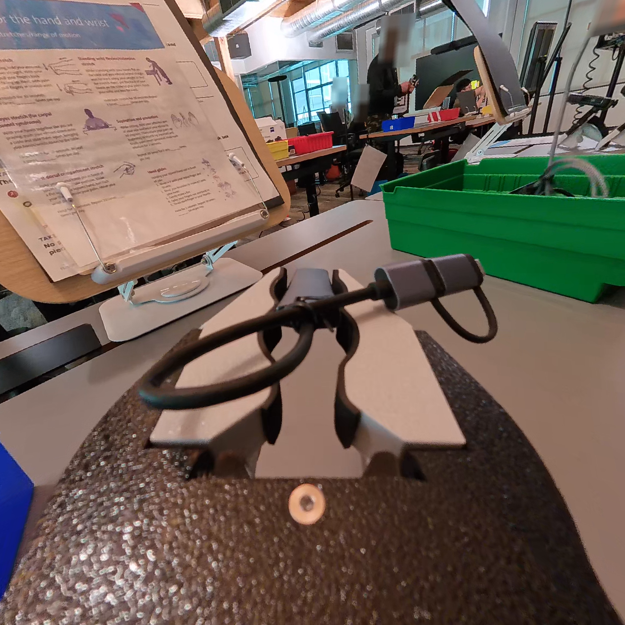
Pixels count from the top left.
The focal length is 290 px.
The estimated depth of the green bin at [508, 226] from the camera is 308 mm.
Of the dark grey hub at [308, 280] and the grey table at [527, 388], the camera is farther from the grey table.
The grey table at [527, 388] lies at a distance from the green bin at [508, 226] of about 177 mm.
The grey capped plug at [428, 279] lies at roughly 104 mm from the camera.
In this photo, of the spot at pixel [351, 230] and the spot at pixel [204, 374], the one closer to the camera is the spot at pixel [204, 374].
The estimated depth of the spot at pixel [266, 317] from the camera is 91 mm.
Depth-wise, of the spot at pixel [391, 545] and the spot at pixel [522, 261], the nearer is the spot at pixel [391, 545].
